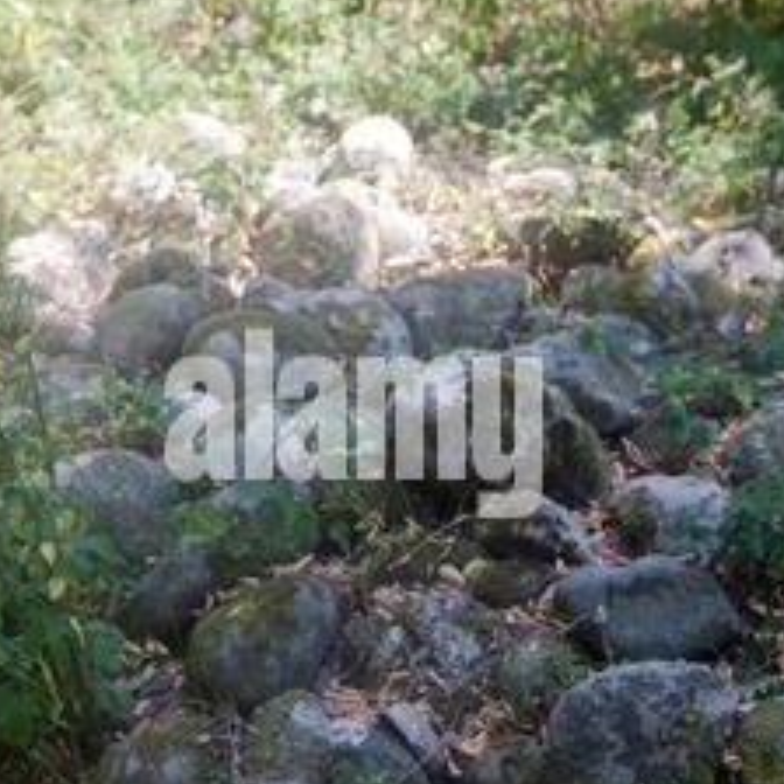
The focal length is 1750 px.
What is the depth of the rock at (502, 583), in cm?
386.5
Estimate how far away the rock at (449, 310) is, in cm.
495.7
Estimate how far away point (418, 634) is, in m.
3.72
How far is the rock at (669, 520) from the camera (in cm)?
406.2
